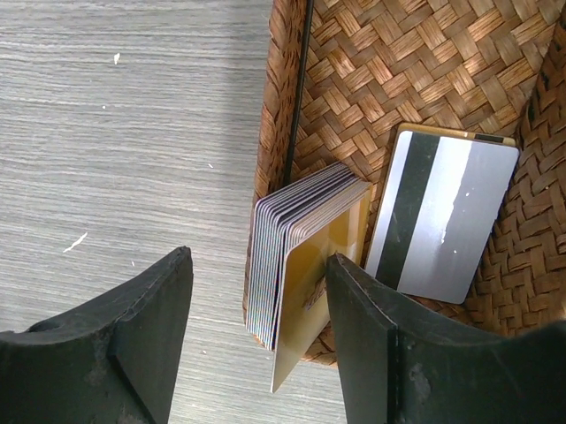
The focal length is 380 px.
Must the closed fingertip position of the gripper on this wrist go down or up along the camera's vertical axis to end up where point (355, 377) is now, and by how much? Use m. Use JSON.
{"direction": "down", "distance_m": 0.026}

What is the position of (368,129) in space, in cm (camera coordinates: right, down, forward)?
(4.2, -4.1, 19.2)

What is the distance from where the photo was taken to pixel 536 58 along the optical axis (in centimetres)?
17.2

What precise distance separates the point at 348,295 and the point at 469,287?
12.1cm

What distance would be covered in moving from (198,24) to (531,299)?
191mm

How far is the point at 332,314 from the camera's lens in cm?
13.3

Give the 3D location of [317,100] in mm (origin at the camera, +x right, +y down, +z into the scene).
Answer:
(17, -56, 191)

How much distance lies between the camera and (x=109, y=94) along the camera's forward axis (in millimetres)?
208

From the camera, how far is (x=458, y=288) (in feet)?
0.666

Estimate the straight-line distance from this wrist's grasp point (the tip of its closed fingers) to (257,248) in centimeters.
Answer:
1.2

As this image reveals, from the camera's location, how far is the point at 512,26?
0.555 feet

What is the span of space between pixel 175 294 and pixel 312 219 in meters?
0.055

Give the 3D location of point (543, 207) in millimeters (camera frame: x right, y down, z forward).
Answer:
(100, -2, 151)

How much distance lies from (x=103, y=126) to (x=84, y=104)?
0.016 meters

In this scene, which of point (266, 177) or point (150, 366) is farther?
point (266, 177)

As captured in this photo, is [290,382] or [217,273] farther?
[290,382]

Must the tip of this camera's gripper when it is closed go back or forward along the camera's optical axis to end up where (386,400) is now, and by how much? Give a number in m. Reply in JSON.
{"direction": "back", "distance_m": 0.073}

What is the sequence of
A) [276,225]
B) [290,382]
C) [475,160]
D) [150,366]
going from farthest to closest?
[290,382] → [475,160] → [276,225] → [150,366]

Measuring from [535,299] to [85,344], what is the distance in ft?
0.503

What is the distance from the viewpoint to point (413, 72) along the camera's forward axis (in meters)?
0.181

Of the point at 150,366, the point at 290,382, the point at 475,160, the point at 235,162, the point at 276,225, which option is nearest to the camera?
the point at 150,366

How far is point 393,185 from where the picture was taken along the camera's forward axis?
19.1 cm

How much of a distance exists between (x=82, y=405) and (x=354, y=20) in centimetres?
18.0

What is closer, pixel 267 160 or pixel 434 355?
pixel 434 355

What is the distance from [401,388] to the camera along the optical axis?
69 millimetres

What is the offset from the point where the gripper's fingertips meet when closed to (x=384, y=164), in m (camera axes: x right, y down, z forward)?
(0.061, -0.041, 0.046)

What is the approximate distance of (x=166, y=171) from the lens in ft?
0.719
